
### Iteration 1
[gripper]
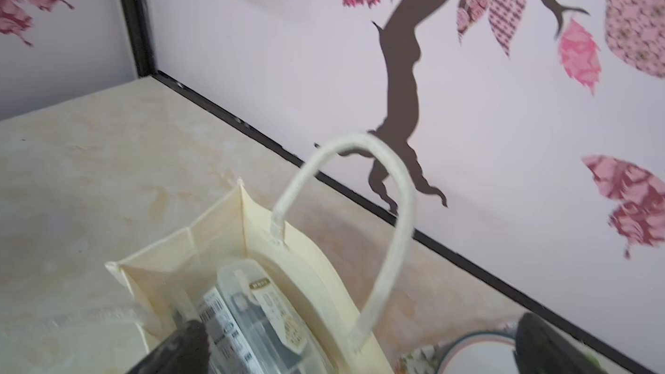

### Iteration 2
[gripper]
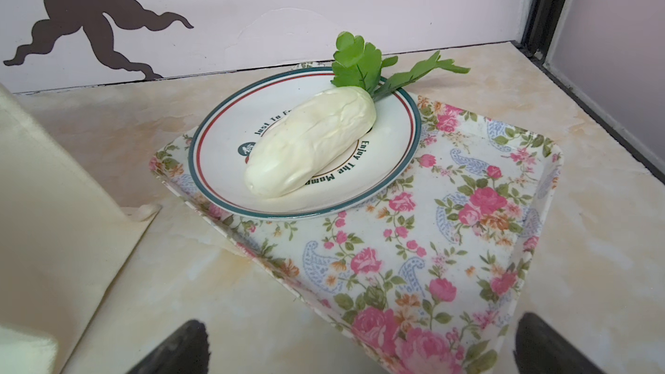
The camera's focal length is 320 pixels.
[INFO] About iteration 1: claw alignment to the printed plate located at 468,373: right: 118 millimeters and down: 272 millimeters
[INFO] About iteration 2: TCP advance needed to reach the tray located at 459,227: 121 millimeters
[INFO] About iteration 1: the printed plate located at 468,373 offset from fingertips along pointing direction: 154 millimeters
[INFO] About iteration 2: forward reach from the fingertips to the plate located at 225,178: 164 millimeters
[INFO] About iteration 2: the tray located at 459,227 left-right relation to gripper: right
